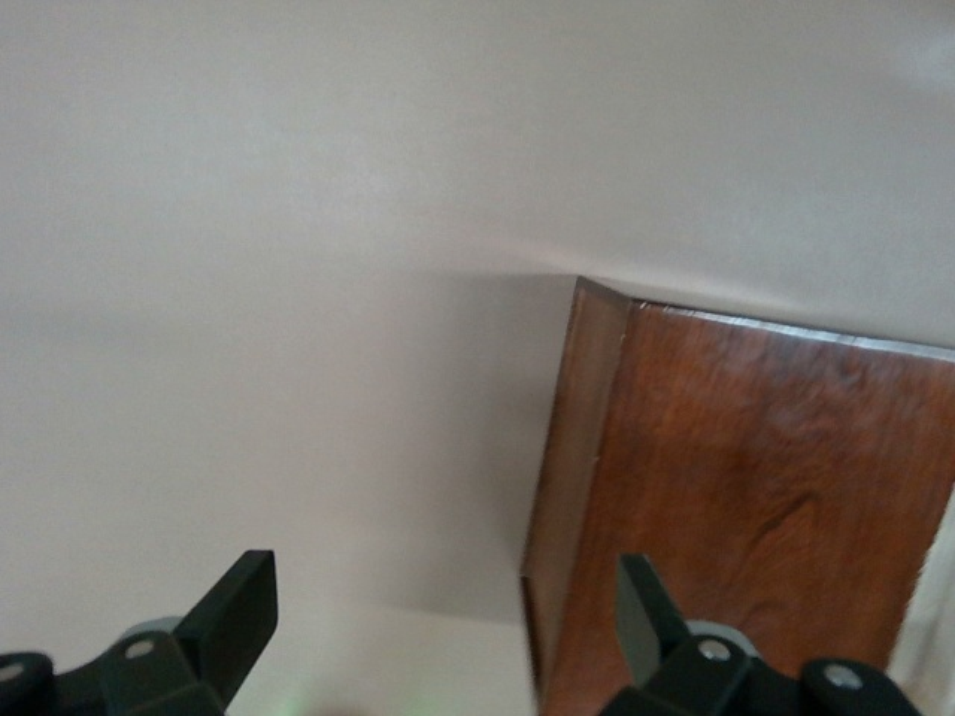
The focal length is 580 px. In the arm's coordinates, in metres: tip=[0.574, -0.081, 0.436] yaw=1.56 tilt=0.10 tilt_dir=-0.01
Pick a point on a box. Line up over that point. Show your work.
Box: at (746, 492)
Going straight down, the gripper lands at: (472, 344)
Offset right in the picture ≈ 0.198 m
Offset up in the picture ≈ -0.079 m
Picture right, in the arm's axes = (cos(yaw), sin(yaw)) = (cos(1.56), sin(1.56)) = (0.011, 1.000)
Picture up, in the arm's axes = (-sin(yaw), cos(yaw)) = (-1.000, 0.011)
Move = offset right × picture right + offset up × picture up = 0.198 × (0.011, 1.000) + (-0.079) × (-1.000, 0.011) = (0.081, 0.197) m
Target = tip + move = (0.574, -0.081) + (0.081, 0.197) = (0.655, 0.116) m
Length of the move = √(0.081² + 0.197²) = 0.213 m
Lined up before moving (within 0.02 m)? 0.213 ≥ 0.02, so no
